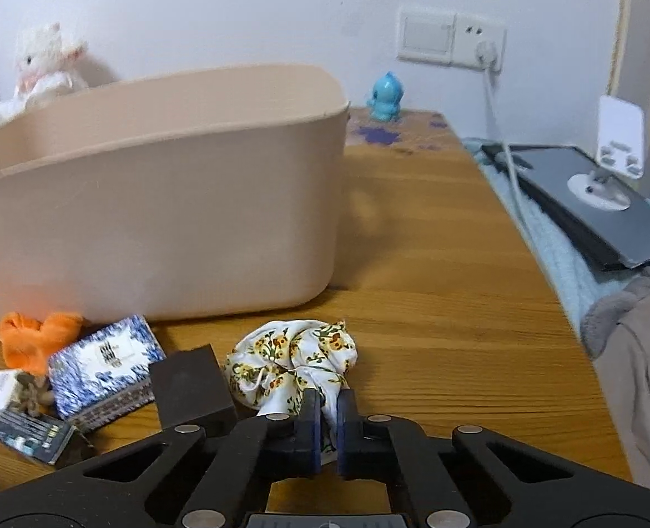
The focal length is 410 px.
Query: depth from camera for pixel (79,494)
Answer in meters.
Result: That's 0.054 m.
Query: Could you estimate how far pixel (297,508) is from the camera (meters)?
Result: Roughly 0.152 m from the viewpoint.
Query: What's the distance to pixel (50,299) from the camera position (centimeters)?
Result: Somewhere near 20.9 cm.
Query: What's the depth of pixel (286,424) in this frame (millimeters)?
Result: Around 98 mm.
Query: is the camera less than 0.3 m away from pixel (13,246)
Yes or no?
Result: Yes.
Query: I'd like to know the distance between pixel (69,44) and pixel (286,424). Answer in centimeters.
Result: 69.4 cm or so.
